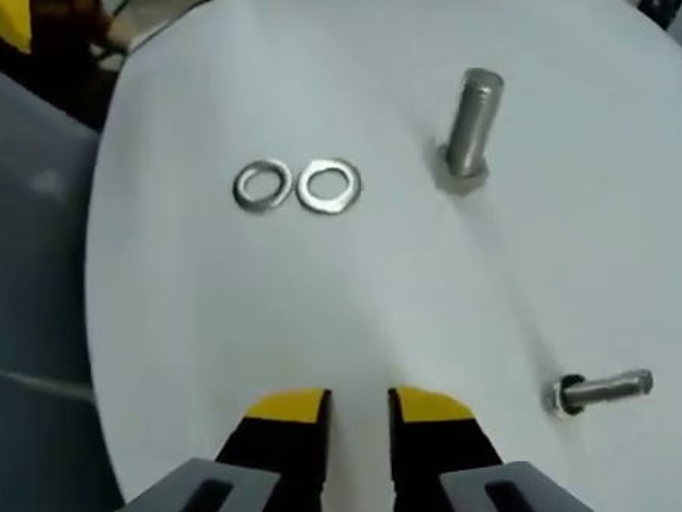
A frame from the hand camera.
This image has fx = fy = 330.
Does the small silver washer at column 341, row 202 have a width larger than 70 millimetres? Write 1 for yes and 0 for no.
0
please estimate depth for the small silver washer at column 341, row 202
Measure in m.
0.171
